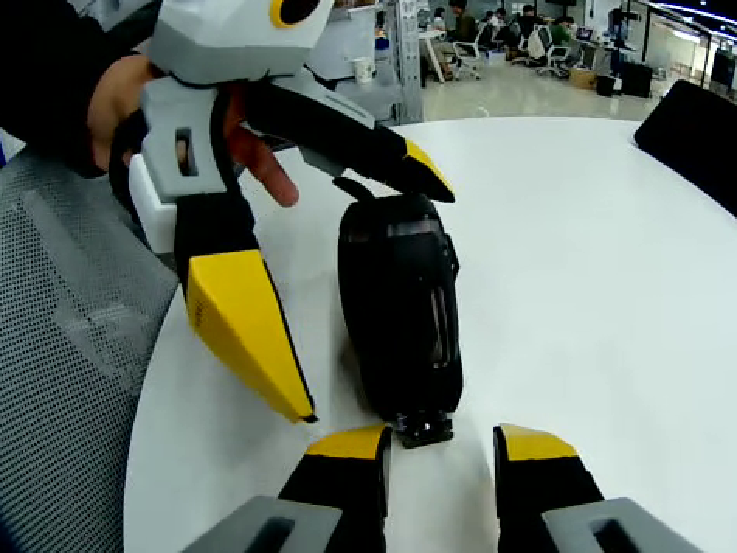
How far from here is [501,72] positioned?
377.8cm

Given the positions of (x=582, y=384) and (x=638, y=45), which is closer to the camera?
(x=582, y=384)

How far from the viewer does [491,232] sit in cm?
23.5

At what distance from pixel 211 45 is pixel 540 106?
132.46 inches

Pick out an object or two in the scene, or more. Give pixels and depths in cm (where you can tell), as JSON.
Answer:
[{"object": "mesh chair", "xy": [48, 342]}, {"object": "tape measure", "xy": [396, 295], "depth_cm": 11.1}]

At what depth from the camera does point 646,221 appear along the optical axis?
0.21m

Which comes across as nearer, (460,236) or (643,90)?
(460,236)

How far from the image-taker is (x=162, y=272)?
26.9 cm

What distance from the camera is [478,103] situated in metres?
2.79

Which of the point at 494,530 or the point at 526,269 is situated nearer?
the point at 494,530

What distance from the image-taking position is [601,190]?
9.96 inches

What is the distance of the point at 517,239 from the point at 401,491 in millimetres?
186

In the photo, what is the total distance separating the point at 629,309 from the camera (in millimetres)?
158

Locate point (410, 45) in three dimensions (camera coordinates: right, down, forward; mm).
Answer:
(82, -613, 721)

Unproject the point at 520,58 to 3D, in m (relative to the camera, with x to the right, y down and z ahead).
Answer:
(2.151, -3.372, 3.838)

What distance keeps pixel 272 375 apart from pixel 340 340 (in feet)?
0.38

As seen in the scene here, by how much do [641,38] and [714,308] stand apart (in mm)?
5894

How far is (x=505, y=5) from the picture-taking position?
12.081 feet
